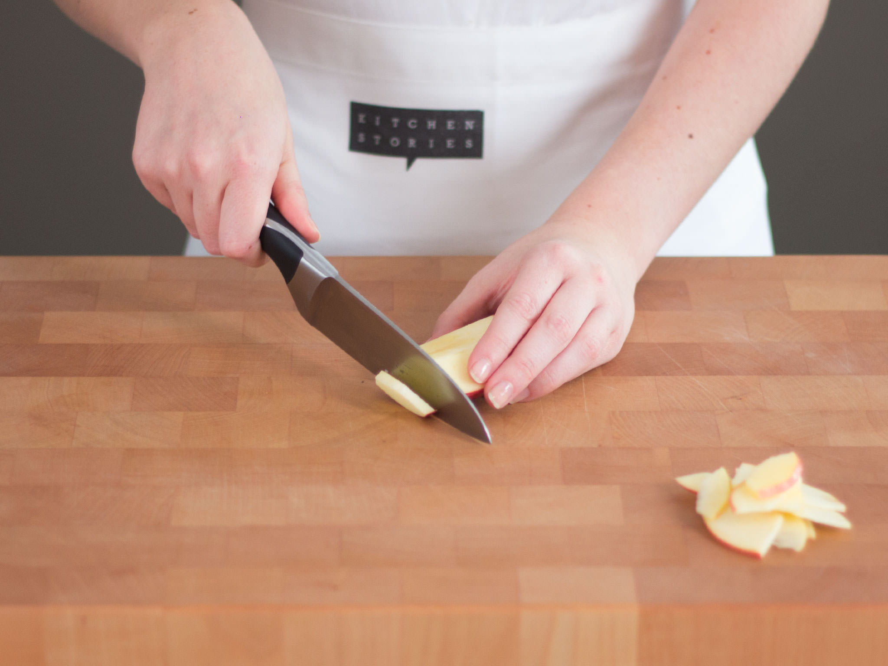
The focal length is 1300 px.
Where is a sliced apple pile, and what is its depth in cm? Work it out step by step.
Position in the image: (763, 504)
Edge pixels: (676, 479), (846, 519)
Size in the image = √((846 − 676)² + (519 − 479)²) = 175 px
Physical size ≈ 9.7 cm
Distance = focal length × physical size / size in the image = 1300 × 9.7 / 175 = 72.1 cm
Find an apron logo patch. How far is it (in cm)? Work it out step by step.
Position in the image: (416, 132)
Edge pixels: (352, 128), (483, 136)
Size in the image = √((483 − 352)² + (136 − 128)²) = 131 px
Physical size ≈ 10.2 cm
Distance = focal length × physical size / size in the image = 1300 × 10.2 / 131 = 101.2 cm
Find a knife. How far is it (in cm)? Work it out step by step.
Position in the image: (362, 325)
Edge pixels: (261, 231), (488, 442)
Size in the image = √((488 − 261)² + (442 − 231)²) = 310 px
Physical size ≈ 19.1 cm
Distance = focal length × physical size / size in the image = 1300 × 19.1 / 310 = 80.1 cm
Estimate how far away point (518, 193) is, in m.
1.031
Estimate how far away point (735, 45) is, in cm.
91.3
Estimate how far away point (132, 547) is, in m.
0.717
